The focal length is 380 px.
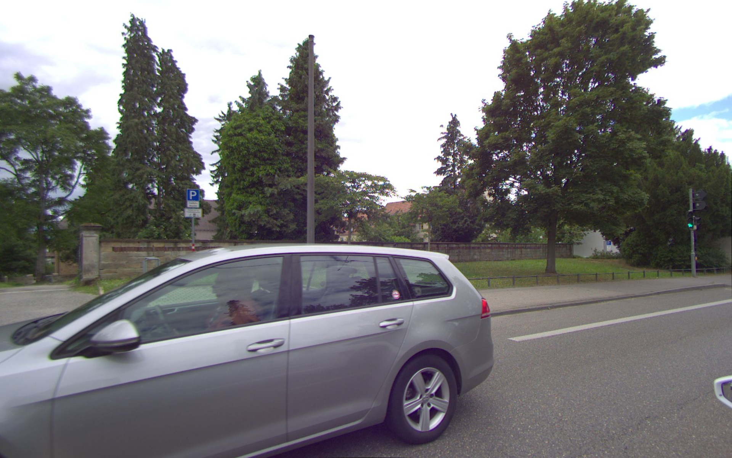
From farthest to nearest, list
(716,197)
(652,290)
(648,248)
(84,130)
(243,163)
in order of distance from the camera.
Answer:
(84,130)
(648,248)
(716,197)
(243,163)
(652,290)

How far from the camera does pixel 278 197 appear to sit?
57.9 ft

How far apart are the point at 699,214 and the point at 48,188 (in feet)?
165

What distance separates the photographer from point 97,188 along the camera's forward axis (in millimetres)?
35945

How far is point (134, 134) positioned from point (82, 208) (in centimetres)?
1112

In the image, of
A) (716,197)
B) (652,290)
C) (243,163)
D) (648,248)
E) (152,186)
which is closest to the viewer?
(652,290)

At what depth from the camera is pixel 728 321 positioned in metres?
7.26

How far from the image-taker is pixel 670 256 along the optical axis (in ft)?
75.7

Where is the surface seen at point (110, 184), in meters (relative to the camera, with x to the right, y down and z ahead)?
(-21.84, -3.81, 31.79)

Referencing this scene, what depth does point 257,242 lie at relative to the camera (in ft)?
56.2

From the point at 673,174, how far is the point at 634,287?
42.4 feet

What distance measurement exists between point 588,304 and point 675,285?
647 centimetres

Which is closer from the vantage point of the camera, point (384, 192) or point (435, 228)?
point (384, 192)

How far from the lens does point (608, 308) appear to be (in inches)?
359

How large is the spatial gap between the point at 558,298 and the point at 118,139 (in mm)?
33319

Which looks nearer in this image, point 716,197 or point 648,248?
point 716,197

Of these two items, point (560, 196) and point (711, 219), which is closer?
point (560, 196)

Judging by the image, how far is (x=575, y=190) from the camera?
14.8 meters

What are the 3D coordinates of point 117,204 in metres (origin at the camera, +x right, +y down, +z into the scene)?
(-20.43, -2.15, 30.48)

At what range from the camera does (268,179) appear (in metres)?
17.6

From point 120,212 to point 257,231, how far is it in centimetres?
1995

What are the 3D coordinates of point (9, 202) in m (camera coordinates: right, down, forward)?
(-29.94, -2.39, 31.32)

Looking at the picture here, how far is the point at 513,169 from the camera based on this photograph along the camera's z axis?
18.4m
